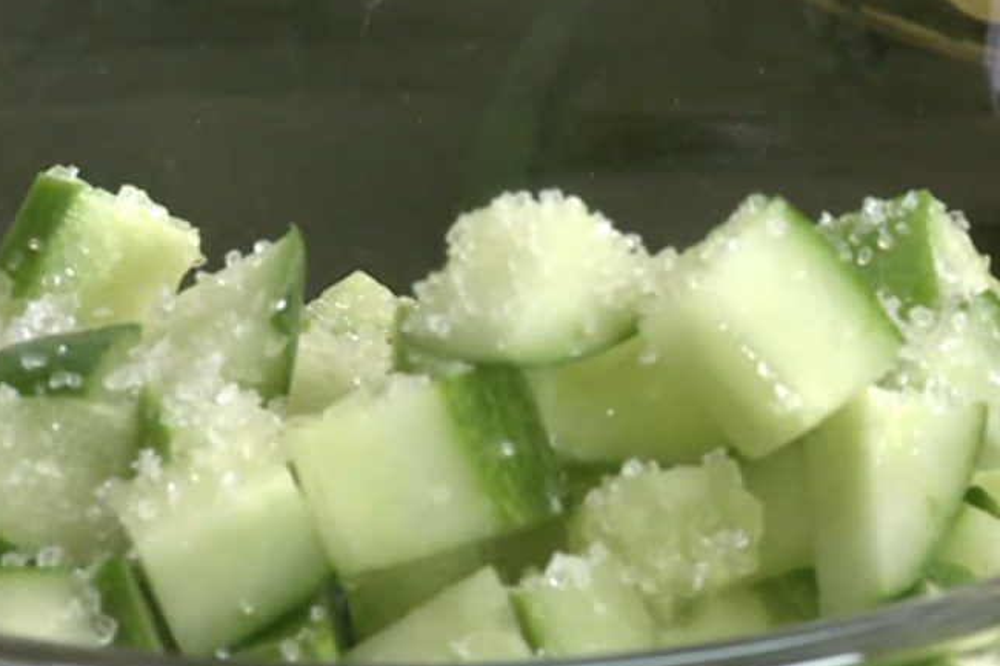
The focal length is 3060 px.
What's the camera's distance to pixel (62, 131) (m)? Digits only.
0.346

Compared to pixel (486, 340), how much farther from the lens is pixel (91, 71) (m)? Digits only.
0.089

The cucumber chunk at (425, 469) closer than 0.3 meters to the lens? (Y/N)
Y

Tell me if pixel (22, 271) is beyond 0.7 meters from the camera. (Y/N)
N

